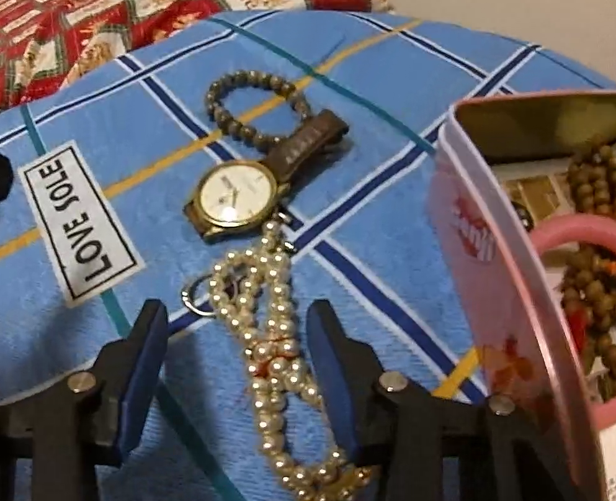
Q1. Verify: the spot at pixel x=234, y=94 has smaller depth from the camera than the spot at pixel x=365, y=428.
A1. Nope

Q2. In three-dimensional space, how far apart are the spot at pixel x=398, y=268 and the spot at pixel x=365, y=428 in meters? No need to be exact.
A2. Roughly 0.08 m

Q3. What depth does the camera see the spot at pixel x=300, y=486 at in meters? No need to be exact.
A3. Roughly 0.10 m

Q4. Depth estimate for the spot at pixel x=498, y=4, please. In meters, please. No need to be exact.
A4. Roughly 0.89 m

